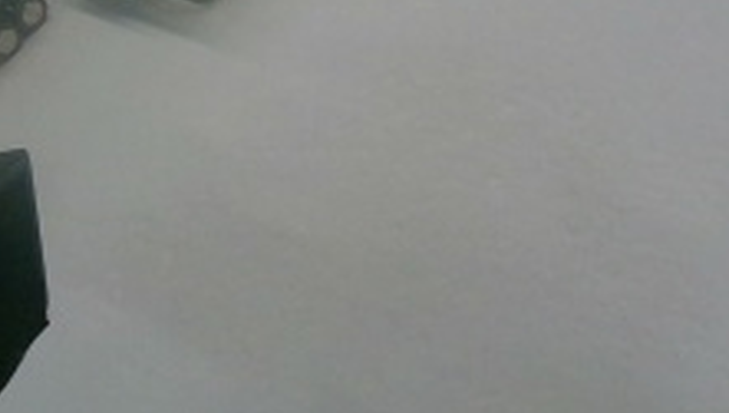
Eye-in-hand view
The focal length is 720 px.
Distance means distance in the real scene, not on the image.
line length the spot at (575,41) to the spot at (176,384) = 0.16 meters
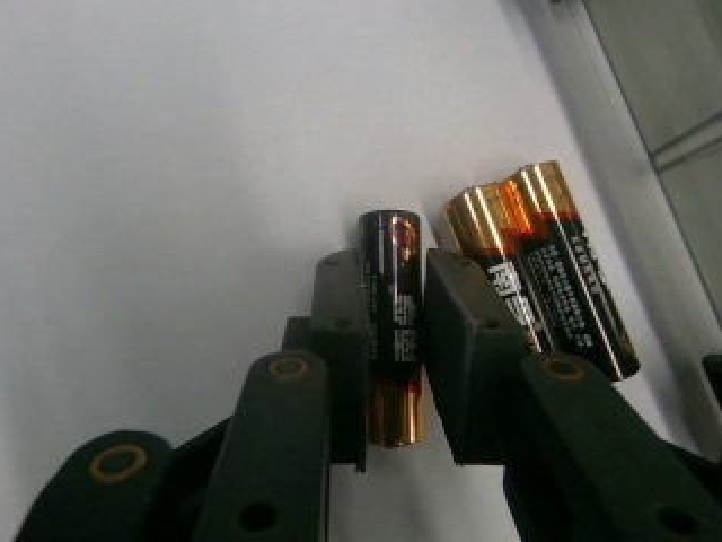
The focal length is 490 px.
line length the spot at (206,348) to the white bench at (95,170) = 0.05 meters
